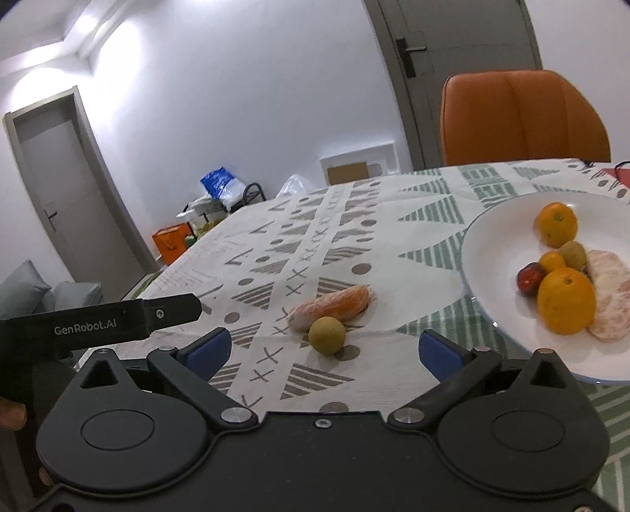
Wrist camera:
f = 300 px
I'd like to know the width of the small round yellow-green fruit seen at (327,333). Answer in a sentence.
The real width of the small round yellow-green fruit seen at (327,333) is roughly 0.025 meters.
